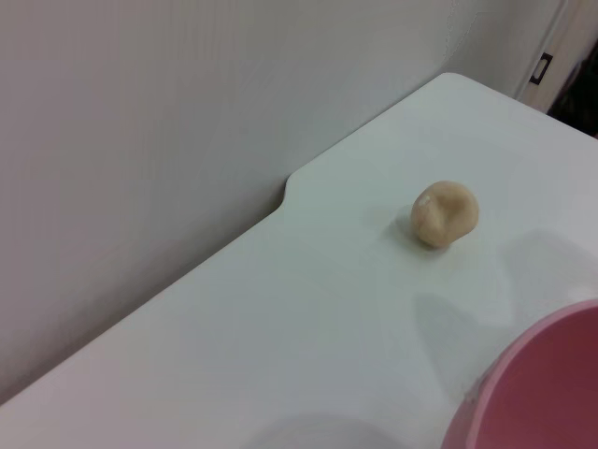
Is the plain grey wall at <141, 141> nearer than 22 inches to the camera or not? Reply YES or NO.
YES
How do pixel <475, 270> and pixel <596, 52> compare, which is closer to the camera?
pixel <475, 270>
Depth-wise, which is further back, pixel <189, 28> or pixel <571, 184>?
pixel <571, 184>
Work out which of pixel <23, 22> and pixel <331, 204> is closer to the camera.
pixel <23, 22>
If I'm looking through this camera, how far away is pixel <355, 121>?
approximately 25.2 inches
